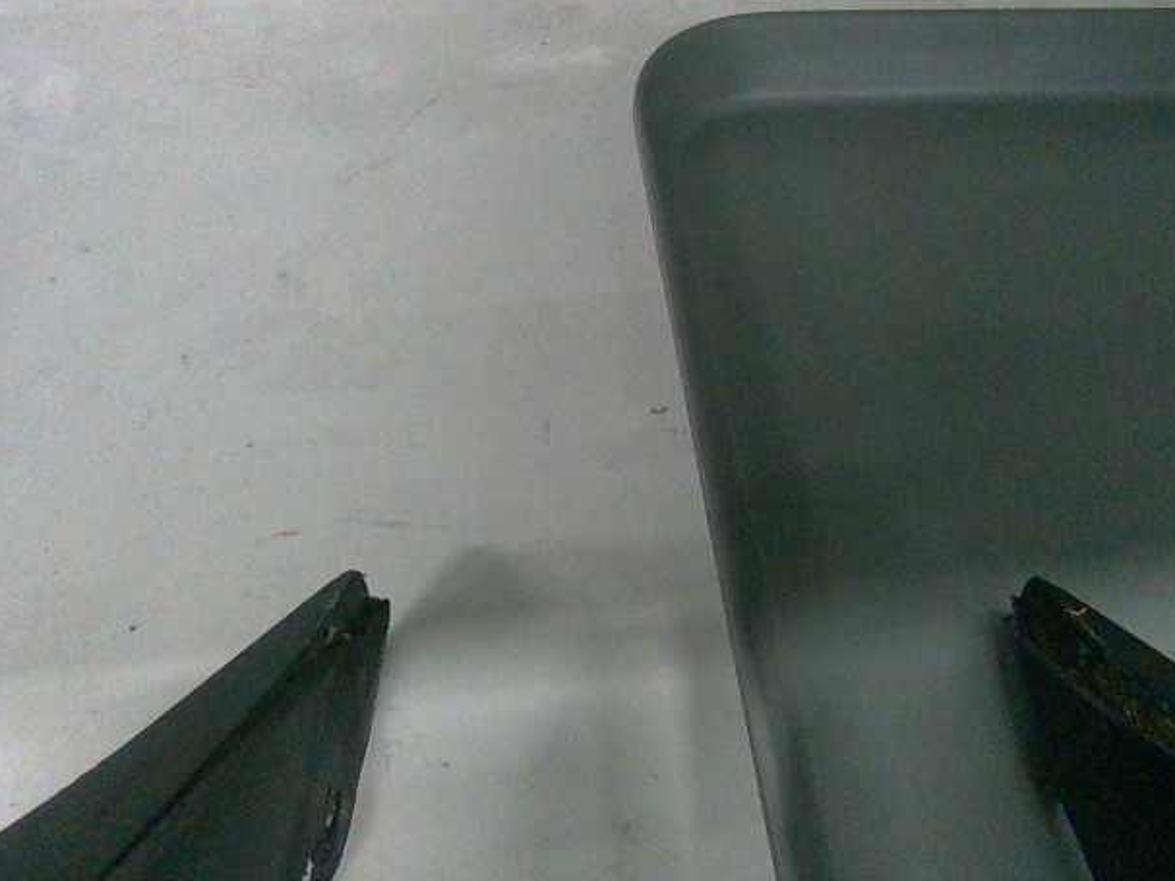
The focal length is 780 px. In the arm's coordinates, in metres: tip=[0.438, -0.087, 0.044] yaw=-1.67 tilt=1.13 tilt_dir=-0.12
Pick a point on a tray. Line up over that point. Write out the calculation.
Tray: pixel (945, 227)
Spot straight below the gripper: (684, 638)
Error right in the picture ≈ 0.055 m
Error up in the picture ≈ 0.080 m
Picture right, in the arm's axes = (cos(yaw), sin(yaw)) = (cos(-1.67), sin(-1.67)) = (-0.099, -0.995)
Picture up, in the arm's axes = (-sin(yaw), cos(yaw)) = (0.995, -0.099)
Move = error right · picture right + error up · picture up = 0.055 · (-0.099, -0.995) + 0.080 · (0.995, -0.099) = (0.074, -0.063) m
Goal = tip + move = (0.438, -0.087) + (0.074, -0.063) = (0.512, -0.150) m
Length of the move = √(0.074² + (-0.063)²) = 0.097 m
Lined up to begin with (within 0.02 m)? 0.097 ≥ 0.02, so no
